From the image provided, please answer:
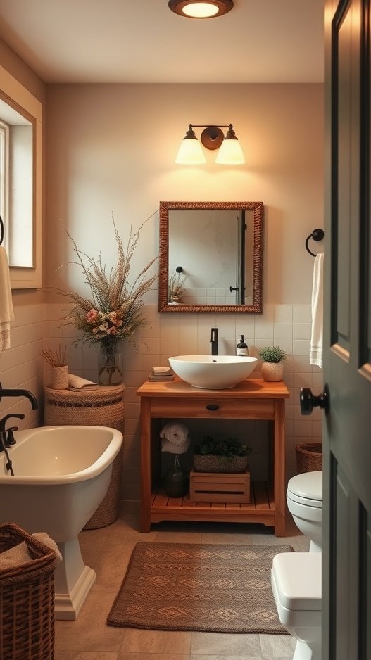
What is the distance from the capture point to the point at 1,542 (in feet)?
7.70

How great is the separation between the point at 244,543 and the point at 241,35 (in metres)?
2.65

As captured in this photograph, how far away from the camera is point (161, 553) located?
3.53 m

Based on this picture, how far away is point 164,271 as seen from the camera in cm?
417

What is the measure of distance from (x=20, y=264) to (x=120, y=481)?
4.68ft

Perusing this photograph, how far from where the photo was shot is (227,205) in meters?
4.11

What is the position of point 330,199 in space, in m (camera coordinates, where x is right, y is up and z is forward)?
(0.32, 0.29, 1.49)

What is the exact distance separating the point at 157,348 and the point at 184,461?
743 millimetres

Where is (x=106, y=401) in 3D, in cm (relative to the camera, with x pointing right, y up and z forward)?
(-45, -41, 385)

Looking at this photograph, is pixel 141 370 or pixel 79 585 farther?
pixel 141 370

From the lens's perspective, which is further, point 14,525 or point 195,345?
point 195,345

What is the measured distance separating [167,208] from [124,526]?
1.92m

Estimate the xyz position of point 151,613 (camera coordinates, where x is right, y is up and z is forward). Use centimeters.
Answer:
(-14, -122, 290)

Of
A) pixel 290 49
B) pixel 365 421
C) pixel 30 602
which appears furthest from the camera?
pixel 290 49

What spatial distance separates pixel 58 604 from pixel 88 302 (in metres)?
1.81

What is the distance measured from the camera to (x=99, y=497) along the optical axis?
3023 millimetres

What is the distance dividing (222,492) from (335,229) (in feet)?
8.94

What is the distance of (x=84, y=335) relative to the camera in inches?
166

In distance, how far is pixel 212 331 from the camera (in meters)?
4.16

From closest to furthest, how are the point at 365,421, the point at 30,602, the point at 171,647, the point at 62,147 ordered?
1. the point at 365,421
2. the point at 30,602
3. the point at 171,647
4. the point at 62,147

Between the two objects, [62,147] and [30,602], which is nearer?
[30,602]

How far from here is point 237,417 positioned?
375cm

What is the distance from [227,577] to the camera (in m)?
3.26
